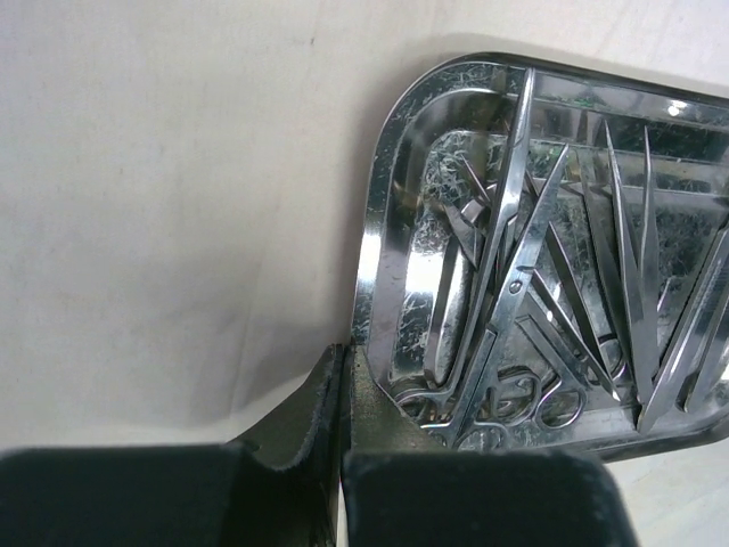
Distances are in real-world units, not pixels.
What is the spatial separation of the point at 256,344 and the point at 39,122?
0.269 feet

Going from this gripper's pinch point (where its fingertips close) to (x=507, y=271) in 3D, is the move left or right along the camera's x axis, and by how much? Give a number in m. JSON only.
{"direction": "right", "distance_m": 0.054}

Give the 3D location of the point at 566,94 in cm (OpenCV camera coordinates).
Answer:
(6.2, -5.8, 13.9)

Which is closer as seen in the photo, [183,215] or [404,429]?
[404,429]

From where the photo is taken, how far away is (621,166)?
0.514 ft

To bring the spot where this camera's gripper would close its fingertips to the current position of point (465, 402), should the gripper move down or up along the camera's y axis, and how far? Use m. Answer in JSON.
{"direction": "down", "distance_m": 0.023}

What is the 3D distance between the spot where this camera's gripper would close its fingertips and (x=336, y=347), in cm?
0.9

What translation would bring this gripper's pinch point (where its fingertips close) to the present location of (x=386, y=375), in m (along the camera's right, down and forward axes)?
(0.013, 0.010, 0.008)

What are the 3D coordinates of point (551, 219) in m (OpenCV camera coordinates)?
(0.063, -0.020, 0.155)

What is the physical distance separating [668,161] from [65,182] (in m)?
0.195

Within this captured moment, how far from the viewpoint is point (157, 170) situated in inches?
4.52

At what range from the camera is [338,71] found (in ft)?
0.392

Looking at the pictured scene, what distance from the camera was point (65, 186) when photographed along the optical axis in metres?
0.109

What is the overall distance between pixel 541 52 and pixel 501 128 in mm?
26

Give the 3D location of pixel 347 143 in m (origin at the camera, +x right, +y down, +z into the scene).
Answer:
(-0.007, -0.039, 0.128)

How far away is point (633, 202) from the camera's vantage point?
164 mm

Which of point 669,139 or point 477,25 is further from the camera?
point 669,139

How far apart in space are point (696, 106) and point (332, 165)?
0.443ft

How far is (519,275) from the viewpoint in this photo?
0.154 meters

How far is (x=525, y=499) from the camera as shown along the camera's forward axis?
0.031 m

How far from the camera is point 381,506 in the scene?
0.102ft

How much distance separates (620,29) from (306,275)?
12.8 centimetres

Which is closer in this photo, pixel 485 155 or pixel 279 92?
pixel 279 92

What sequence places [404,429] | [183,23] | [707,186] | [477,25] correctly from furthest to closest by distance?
[707,186], [477,25], [183,23], [404,429]

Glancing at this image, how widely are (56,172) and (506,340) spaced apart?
0.146 m

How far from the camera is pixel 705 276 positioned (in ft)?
0.625

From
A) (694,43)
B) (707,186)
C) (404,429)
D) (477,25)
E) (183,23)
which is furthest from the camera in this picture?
(707,186)
